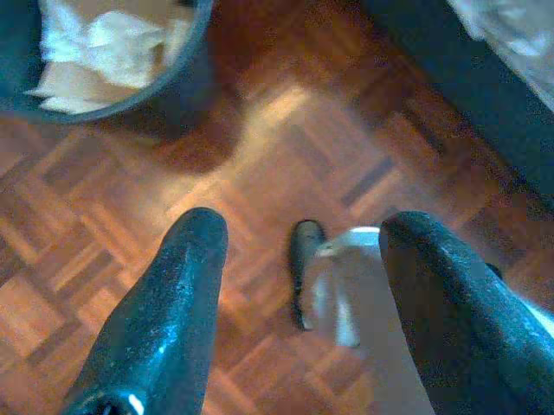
Looking at this photo, is the surface at (541, 95) or the surface at (405, 155) farther from where the picture was taken?

the surface at (405, 155)

Give the depth of the surface at (408, 201) relative to the camera. Answer in cm.

65.0 centimeters

Work out how far the surface at (80, 190) is from the camera's viewpoint. Answer in cm.

66.0 centimeters

What is the distance between the camera and the surface at (277, 322)? Answer in cm.

64.9 centimeters

Need depth of the surface at (16, 221) from the camera. Answer in cm.

66.2 centimeters

Where along the depth axis is the surface at (325, 214), counting from the camera? Answer in cm.

65.2 centimeters

